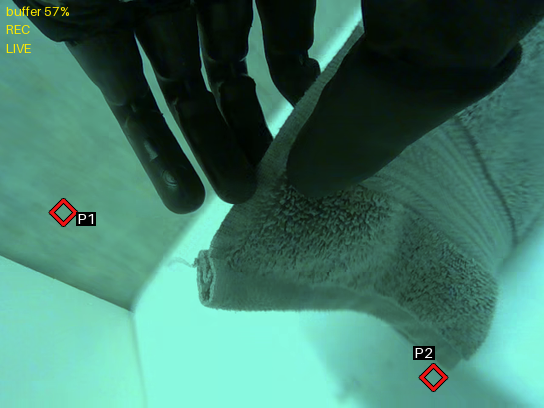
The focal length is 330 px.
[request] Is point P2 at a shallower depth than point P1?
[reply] Yes.
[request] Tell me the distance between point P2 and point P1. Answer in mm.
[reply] 699 millimetres.
